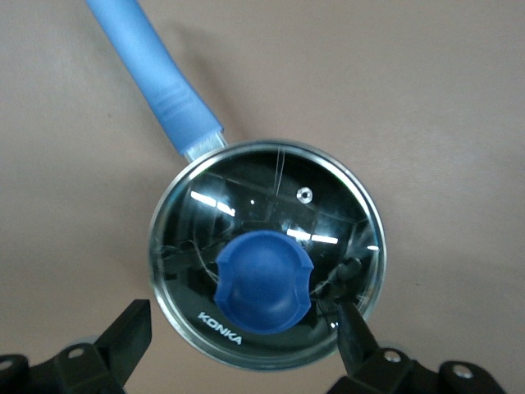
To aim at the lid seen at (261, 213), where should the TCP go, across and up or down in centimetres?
0.8 to the right, 4.8 up
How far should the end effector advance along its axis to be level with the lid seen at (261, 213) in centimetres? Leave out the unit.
6.4
